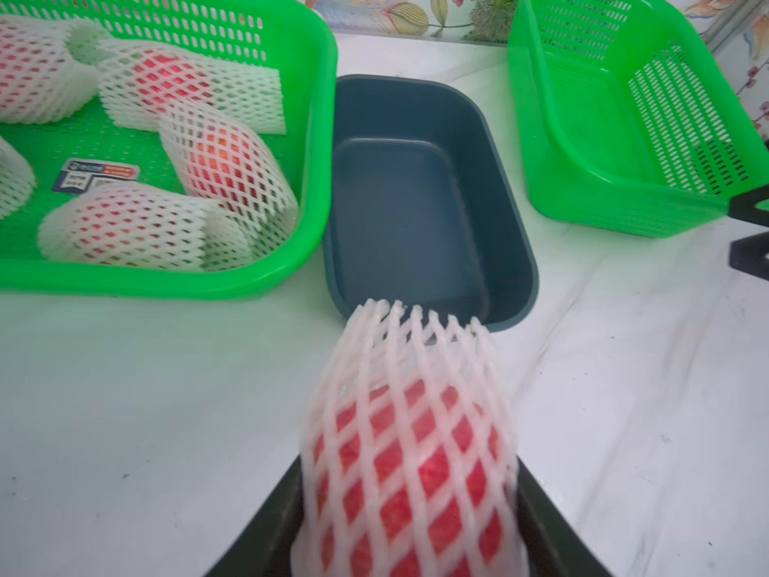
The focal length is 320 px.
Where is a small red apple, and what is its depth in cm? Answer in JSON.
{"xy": [396, 460], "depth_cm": 6.5}
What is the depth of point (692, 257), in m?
0.396
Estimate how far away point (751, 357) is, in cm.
35.2
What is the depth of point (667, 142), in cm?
42.1
